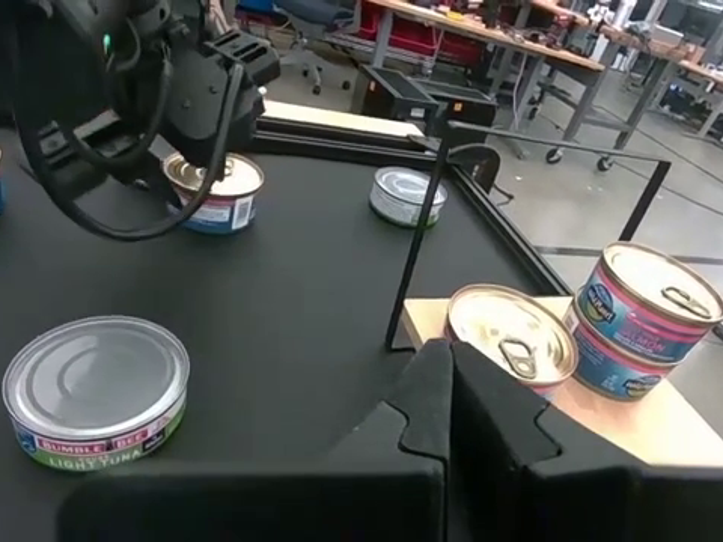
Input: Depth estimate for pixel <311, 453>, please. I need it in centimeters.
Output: 29.6
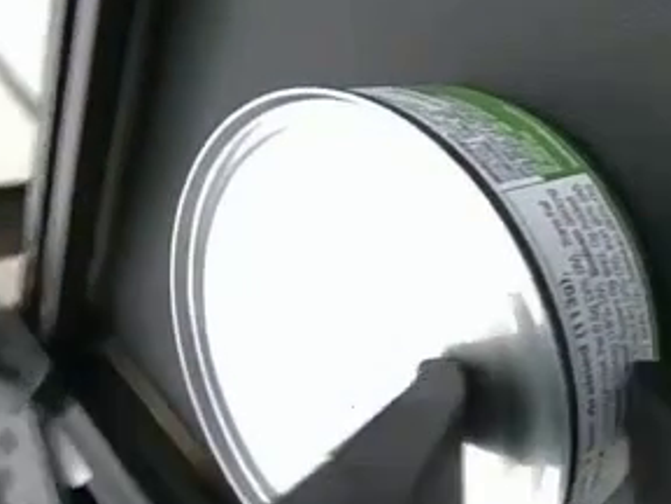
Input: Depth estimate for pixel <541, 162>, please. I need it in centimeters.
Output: 11.1
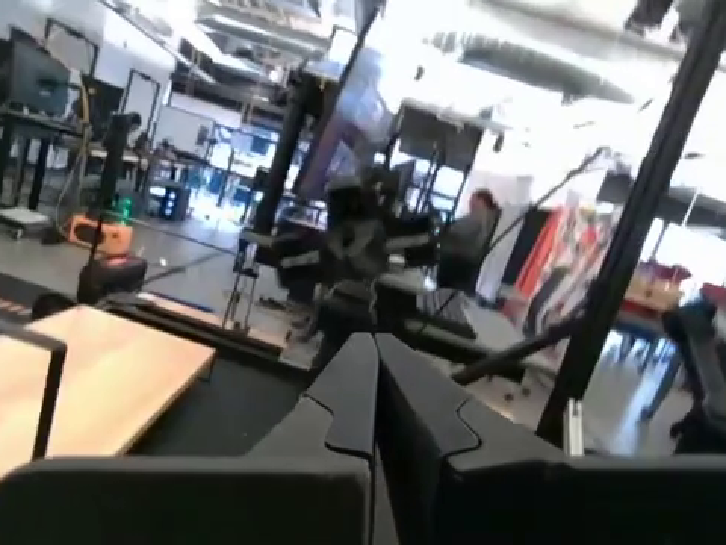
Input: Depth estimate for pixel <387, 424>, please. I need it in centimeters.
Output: 8.5
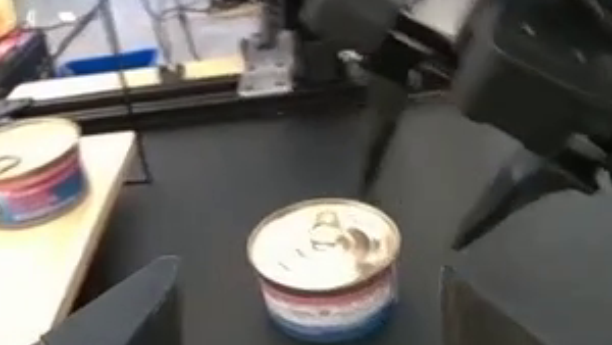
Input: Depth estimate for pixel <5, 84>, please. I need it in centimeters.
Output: 239.0
